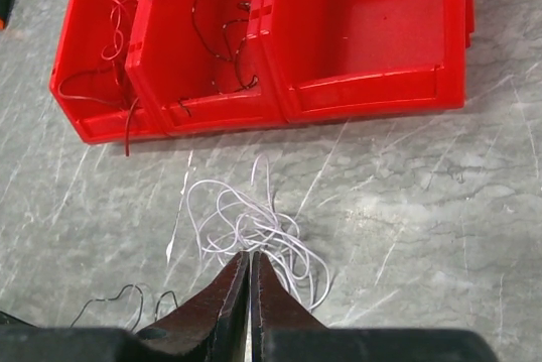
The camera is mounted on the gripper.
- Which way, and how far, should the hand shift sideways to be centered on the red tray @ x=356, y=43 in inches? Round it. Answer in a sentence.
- That's 3 in to the right.
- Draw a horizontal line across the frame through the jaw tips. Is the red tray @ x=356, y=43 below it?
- No.
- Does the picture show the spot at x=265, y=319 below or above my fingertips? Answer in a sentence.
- In the picture, the spot at x=265, y=319 is below the fingertips.
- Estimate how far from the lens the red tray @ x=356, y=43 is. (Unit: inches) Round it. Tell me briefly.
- 12 in.
